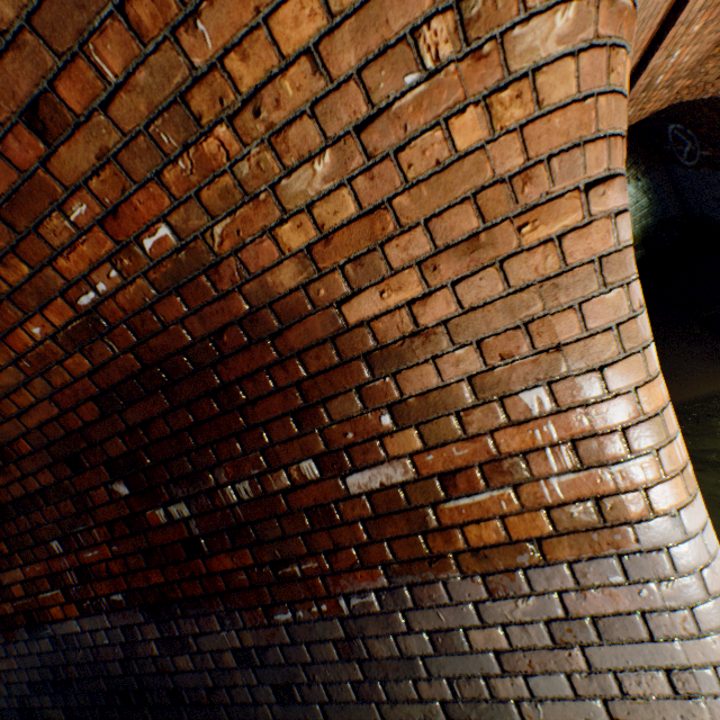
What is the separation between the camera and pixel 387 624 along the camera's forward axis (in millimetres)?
1357

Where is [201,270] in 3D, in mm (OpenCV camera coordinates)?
(-508, -287, 1157)

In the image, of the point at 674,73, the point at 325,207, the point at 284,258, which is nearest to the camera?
the point at 325,207

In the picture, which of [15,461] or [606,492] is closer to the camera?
[606,492]

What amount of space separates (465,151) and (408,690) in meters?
1.84

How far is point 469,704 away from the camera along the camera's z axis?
1.30m

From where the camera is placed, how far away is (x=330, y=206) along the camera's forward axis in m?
1.00

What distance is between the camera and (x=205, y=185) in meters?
1.02

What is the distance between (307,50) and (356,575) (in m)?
1.62

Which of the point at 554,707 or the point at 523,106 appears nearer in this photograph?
the point at 523,106

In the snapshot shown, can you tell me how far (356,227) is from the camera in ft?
3.33

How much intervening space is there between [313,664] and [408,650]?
45cm

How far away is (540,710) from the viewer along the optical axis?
1.21 meters

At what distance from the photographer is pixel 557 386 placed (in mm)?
1019

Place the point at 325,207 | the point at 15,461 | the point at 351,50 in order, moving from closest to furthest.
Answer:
the point at 351,50 < the point at 325,207 < the point at 15,461

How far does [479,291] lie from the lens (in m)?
1.01

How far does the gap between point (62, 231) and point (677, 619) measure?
2.19 meters

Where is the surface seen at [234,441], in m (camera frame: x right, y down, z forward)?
(-0.49, 0.32, 1.41)

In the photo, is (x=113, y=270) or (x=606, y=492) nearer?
(x=606, y=492)

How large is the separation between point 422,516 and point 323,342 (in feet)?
2.24

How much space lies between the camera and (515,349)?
103cm

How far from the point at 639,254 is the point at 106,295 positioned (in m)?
13.9

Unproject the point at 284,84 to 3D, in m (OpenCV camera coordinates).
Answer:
(-0.18, -0.66, 0.87)
